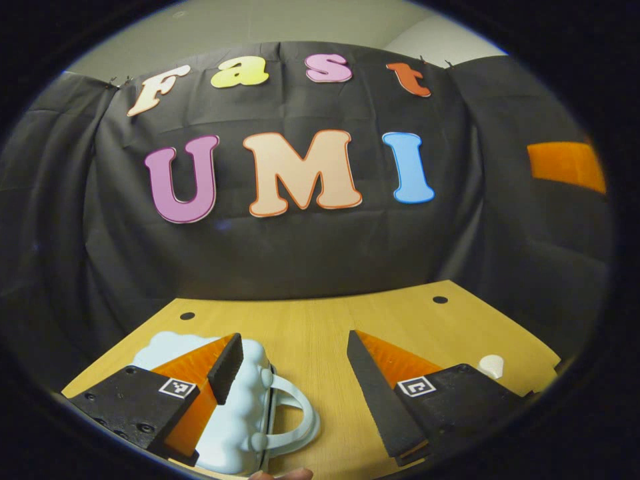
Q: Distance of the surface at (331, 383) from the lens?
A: ~32.2 centimeters
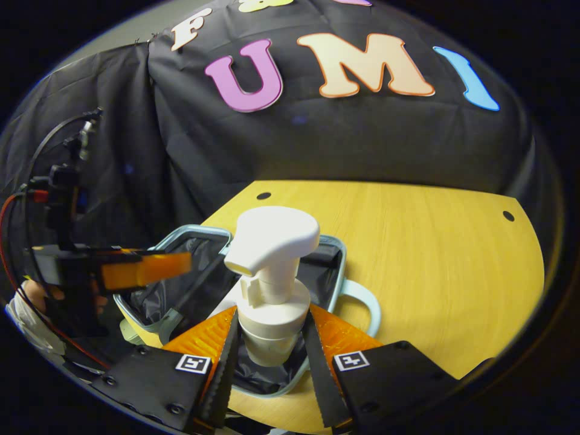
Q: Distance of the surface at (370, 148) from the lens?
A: ~55.4 centimeters
